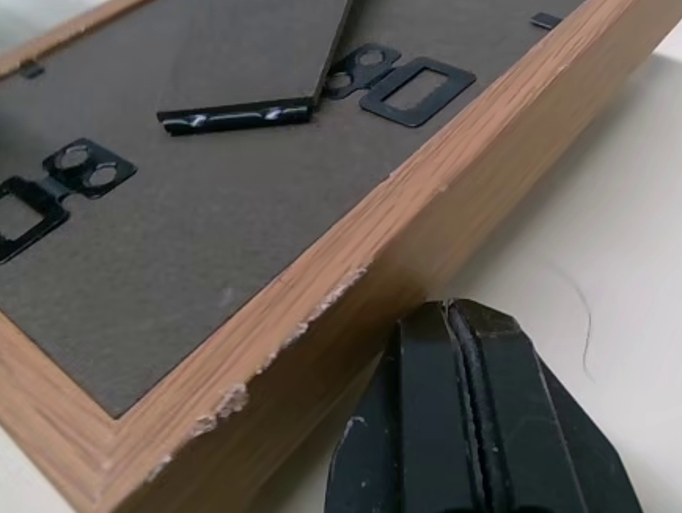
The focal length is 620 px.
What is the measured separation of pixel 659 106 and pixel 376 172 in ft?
0.281

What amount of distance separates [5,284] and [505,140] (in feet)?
0.283

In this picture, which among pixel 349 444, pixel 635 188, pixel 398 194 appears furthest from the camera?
pixel 635 188

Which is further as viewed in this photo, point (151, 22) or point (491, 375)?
point (151, 22)

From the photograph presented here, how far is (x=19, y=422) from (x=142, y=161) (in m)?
0.061

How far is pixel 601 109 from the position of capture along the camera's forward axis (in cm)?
14.0

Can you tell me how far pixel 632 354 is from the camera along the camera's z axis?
10.6 centimetres

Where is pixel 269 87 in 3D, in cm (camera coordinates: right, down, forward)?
(-1.5, -3.5, 13.0)

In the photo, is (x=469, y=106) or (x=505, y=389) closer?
(x=505, y=389)

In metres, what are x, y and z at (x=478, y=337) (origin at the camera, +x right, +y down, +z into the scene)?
(0.016, 0.010, 0.073)

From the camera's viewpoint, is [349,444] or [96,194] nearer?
[349,444]

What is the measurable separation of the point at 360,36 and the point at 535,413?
104 mm

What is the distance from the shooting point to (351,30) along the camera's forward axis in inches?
5.70

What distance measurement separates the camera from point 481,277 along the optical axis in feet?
0.365

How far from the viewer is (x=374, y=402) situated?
0.222 feet

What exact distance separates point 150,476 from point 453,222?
58mm

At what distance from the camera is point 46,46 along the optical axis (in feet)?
0.585

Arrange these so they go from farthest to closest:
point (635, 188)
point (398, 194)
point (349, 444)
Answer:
1. point (635, 188)
2. point (398, 194)
3. point (349, 444)

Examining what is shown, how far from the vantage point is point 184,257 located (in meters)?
0.101

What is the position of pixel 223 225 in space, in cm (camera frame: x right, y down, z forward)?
(-1.9, -0.5, 10.6)

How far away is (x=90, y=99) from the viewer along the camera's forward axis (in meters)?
0.149

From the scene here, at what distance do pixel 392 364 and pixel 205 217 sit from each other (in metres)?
0.050

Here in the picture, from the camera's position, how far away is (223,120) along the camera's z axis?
0.129 m
